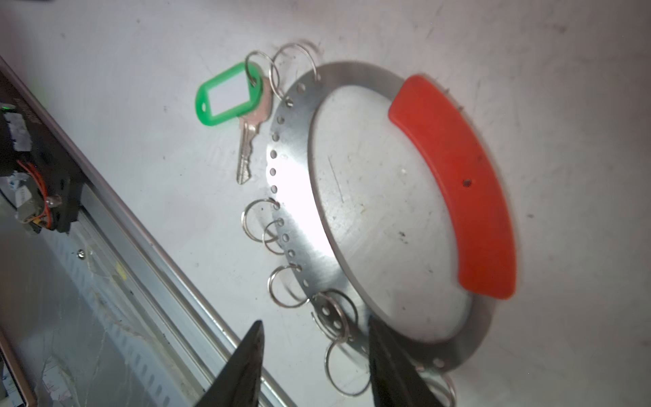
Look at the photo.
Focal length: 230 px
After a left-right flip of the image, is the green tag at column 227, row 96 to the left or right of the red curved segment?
right
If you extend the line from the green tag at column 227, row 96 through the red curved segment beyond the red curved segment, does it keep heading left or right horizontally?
right
